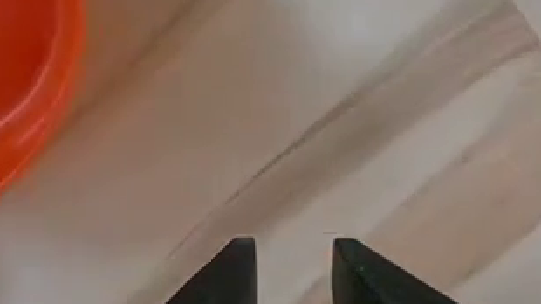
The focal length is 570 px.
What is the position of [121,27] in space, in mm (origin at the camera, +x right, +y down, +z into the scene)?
(-46, -38, 173)

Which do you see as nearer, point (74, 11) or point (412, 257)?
point (74, 11)

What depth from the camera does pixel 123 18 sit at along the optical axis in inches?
6.79

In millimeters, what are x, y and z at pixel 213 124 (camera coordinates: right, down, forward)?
(-19, -9, 185)

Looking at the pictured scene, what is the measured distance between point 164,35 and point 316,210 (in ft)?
0.26

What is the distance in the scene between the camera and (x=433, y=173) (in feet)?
0.66

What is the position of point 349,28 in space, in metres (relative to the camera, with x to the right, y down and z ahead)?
(0.025, -0.039, 0.184)

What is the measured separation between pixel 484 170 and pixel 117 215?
12.9cm

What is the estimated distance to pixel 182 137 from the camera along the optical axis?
18.4 cm

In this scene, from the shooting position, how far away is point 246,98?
0.605 ft

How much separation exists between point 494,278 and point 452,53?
0.285 ft

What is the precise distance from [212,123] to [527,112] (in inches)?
4.32

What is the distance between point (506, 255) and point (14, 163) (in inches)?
6.86

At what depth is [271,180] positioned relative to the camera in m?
0.19

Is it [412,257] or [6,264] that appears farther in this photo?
[412,257]

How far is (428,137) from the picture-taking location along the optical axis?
197 millimetres

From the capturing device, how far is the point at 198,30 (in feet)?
0.58

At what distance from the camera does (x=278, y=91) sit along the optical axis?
0.18 meters

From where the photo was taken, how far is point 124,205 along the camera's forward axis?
187 mm

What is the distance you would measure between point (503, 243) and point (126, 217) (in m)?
0.14

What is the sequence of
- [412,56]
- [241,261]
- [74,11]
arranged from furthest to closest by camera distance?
[412,56] > [74,11] > [241,261]

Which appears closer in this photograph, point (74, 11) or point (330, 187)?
point (74, 11)

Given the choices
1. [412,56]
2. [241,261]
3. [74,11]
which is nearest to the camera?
[241,261]
